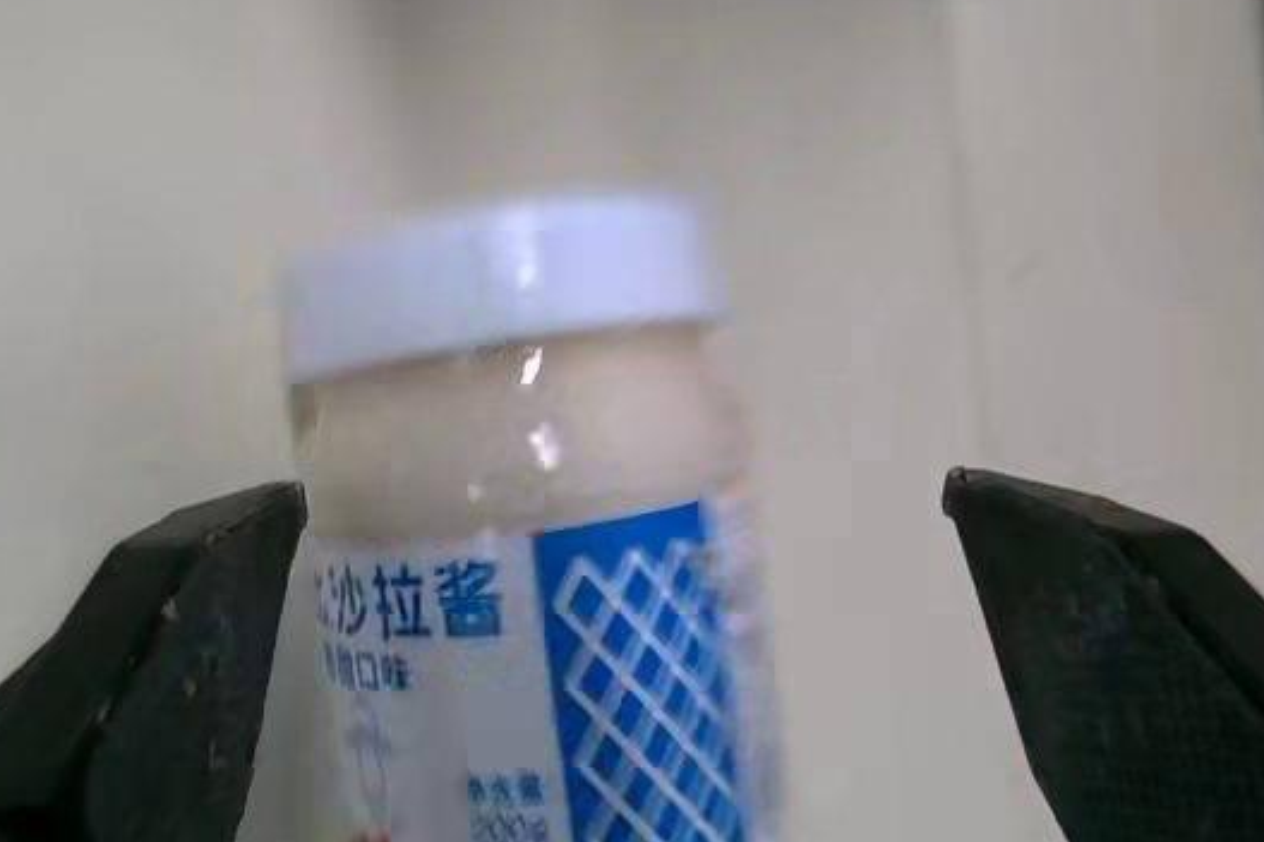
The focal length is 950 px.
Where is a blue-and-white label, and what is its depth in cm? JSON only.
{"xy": [548, 788], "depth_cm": 9.5}
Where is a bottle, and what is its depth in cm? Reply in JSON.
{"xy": [548, 660], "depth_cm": 9.5}
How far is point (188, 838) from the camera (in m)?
0.068
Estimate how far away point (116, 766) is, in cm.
6.1
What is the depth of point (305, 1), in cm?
13.9
